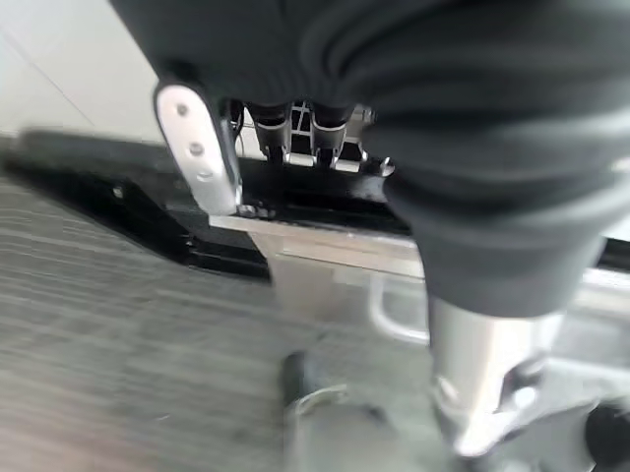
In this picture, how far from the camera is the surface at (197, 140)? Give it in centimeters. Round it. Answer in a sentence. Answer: The surface at (197, 140) sits about 8 centimetres away.
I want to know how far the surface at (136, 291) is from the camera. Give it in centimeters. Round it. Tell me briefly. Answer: Maybe 64 centimetres.
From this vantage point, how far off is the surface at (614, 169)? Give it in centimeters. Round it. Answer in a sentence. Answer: I'd estimate 4 centimetres.
